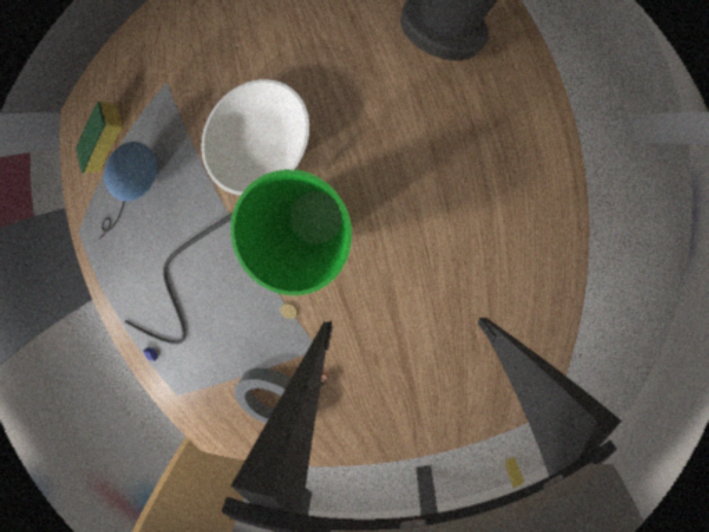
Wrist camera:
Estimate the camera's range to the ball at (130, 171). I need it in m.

About 0.16 m.

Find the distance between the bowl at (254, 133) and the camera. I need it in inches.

The bowl at (254, 133) sits about 8 in away.

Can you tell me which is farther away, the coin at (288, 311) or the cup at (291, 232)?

It's the coin.

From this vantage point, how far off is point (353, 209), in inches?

It's 9 in away.

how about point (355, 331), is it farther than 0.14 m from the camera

Yes.

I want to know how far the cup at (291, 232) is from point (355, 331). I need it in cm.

Estimated: 13 cm.

